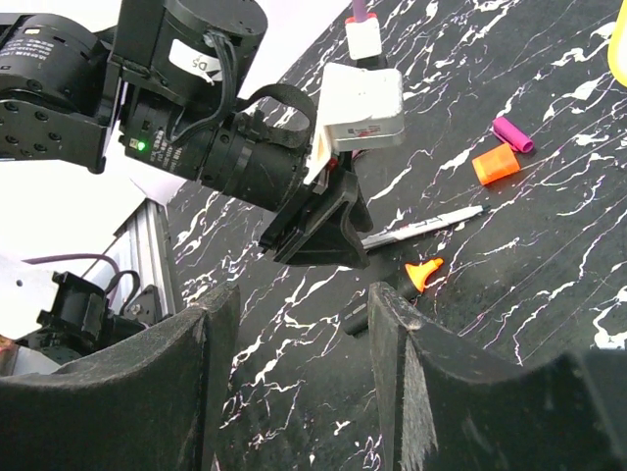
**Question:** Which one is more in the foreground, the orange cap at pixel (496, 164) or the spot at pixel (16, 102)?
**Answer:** The spot at pixel (16, 102)

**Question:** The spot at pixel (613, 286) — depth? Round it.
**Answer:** 26cm

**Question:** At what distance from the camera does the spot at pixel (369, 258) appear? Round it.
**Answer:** 39cm

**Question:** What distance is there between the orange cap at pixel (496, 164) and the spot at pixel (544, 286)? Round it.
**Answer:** 10cm

